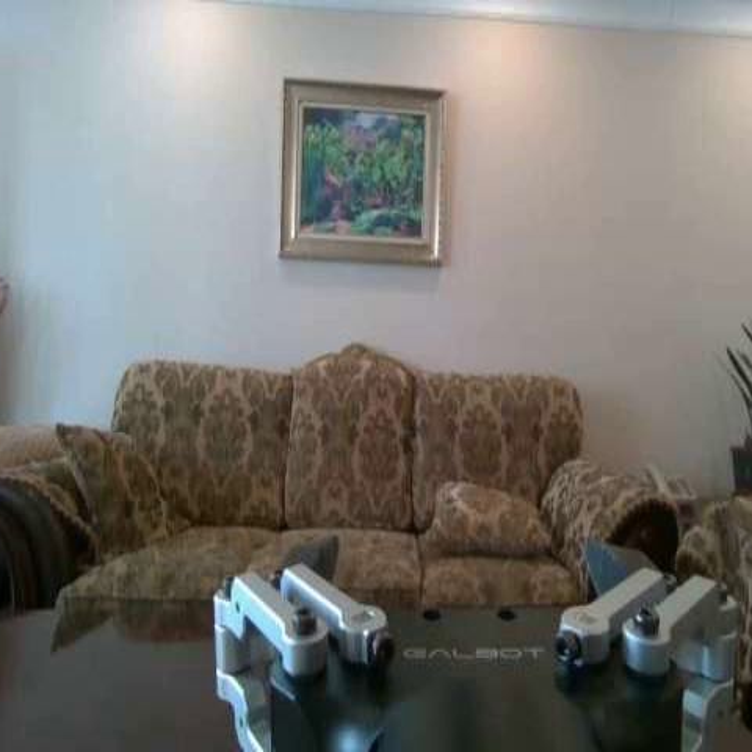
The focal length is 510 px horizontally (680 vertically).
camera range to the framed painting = 2.49 meters
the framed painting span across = 0.76 meters
